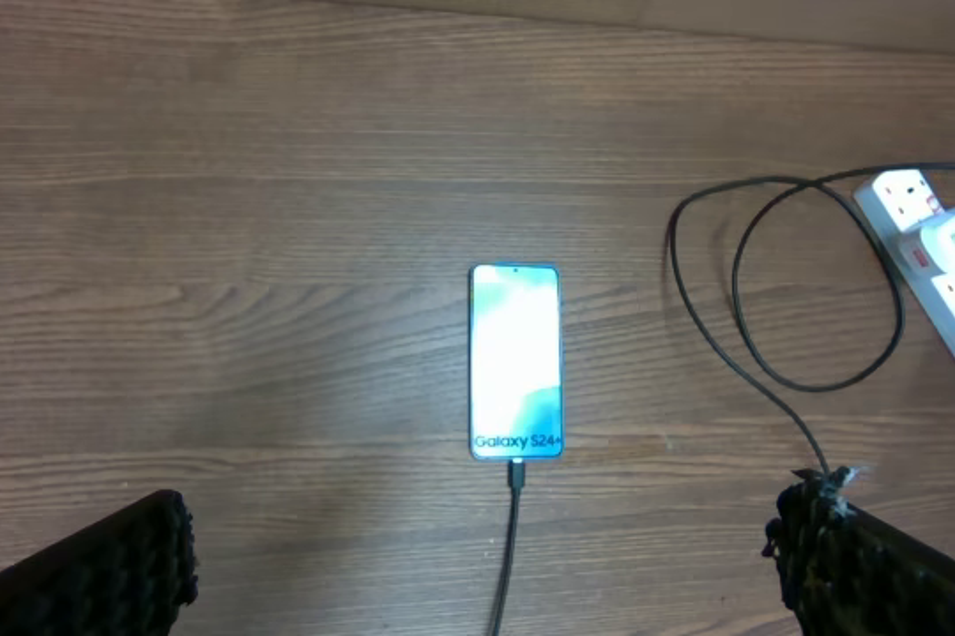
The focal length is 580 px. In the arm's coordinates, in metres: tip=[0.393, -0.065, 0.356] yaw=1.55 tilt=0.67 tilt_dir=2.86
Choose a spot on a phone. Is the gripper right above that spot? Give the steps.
Phone: at (515, 290)
Where the gripper would land: (370, 445)
Error right in the image ≈ 0.112 m
Error up in the image ≈ 0.127 m
Image right, in the arm's axes = (cos(yaw), sin(yaw)) = (cos(1.55), sin(1.55)) = (0.021, 1.000)
Image up, in the arm's axes = (-sin(yaw), cos(yaw)) = (-1.000, 0.021)
Move = error right * image right + error up * image up = 0.112 * (0.021, 1.000) + 0.127 * (-1.000, 0.021) = (-0.125, 0.115) m
Goal = tip + move = (0.393, -0.065) + (-0.125, 0.115) = (0.268, 0.050) m
Length of the move = sqrt((-0.125)^2 + 0.115^2) = 0.170 m
Lined up (within 0.02 m)? 0.170 >= 0.02, so no
